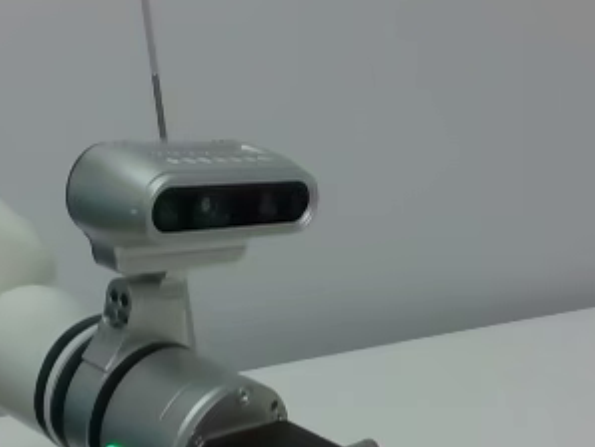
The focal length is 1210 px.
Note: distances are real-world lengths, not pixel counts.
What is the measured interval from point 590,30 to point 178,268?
516 millimetres

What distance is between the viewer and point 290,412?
2.437ft

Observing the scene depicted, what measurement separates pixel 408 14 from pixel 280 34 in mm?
90

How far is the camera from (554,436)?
0.669 m

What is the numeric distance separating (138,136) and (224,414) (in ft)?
1.377

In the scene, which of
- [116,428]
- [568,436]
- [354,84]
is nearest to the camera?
[116,428]

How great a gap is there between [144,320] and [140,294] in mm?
11

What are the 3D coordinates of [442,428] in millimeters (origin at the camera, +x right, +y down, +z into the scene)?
(83, 118, 694)

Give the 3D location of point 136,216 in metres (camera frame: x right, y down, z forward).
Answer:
(-0.055, -0.002, 0.410)

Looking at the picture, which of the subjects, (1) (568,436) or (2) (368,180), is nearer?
(1) (568,436)

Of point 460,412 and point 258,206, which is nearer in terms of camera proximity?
point 258,206

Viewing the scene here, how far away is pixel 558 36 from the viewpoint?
0.871 meters

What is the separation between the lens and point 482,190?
0.880 m

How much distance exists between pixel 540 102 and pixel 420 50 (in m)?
0.097

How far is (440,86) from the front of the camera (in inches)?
33.86

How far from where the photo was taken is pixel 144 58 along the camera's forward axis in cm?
81.2

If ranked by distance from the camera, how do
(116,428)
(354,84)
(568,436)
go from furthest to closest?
(354,84) > (568,436) > (116,428)

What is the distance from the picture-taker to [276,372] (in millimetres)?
817

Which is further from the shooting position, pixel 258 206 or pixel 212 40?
pixel 212 40

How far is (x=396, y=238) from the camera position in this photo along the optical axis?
34.38 inches

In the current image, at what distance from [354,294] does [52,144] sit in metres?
0.239

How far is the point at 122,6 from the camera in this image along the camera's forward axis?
80.3cm

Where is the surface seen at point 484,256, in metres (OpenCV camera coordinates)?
(0.136, 0.024, 0.890)
